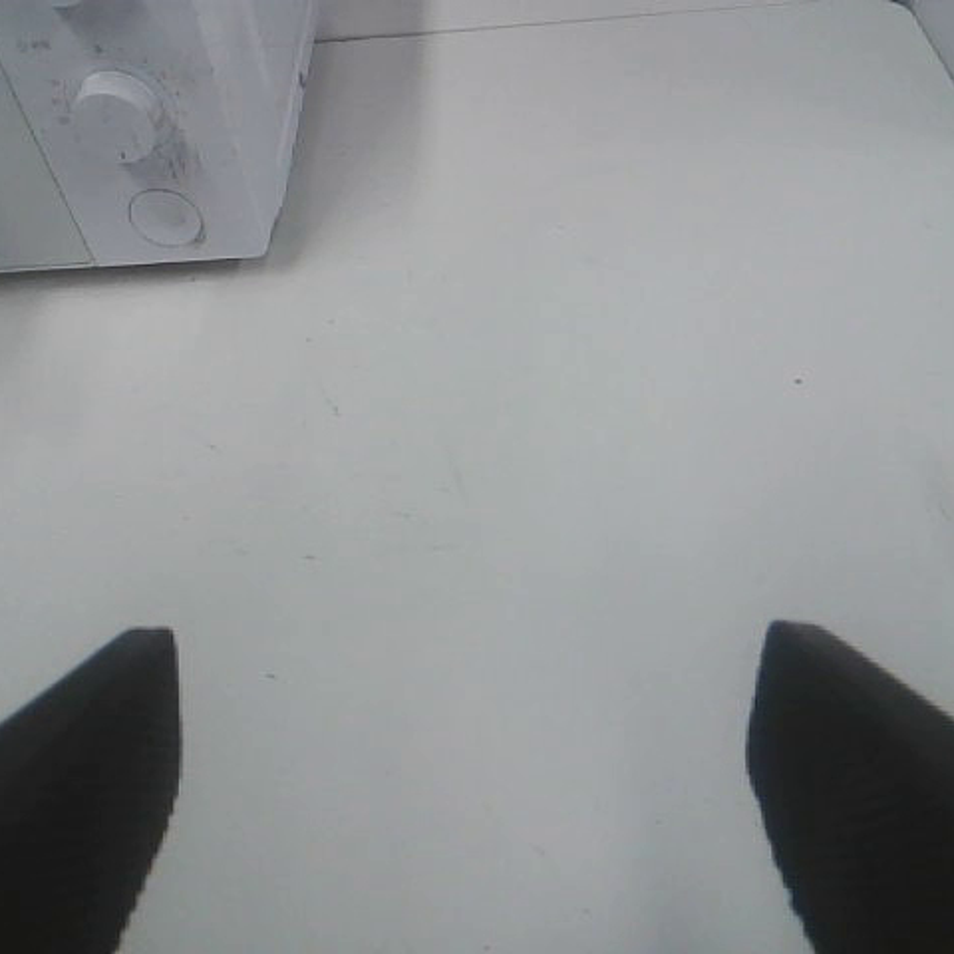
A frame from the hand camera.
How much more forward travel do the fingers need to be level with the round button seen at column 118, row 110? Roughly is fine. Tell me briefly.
The round button seen at column 118, row 110: 36cm.

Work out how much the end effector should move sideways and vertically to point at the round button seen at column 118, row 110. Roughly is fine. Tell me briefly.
The offset is 14cm to the left and 5cm up.

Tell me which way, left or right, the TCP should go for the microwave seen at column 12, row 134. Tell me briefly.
Left for the microwave seen at column 12, row 134.

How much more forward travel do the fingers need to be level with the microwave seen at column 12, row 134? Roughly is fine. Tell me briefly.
39cm more.

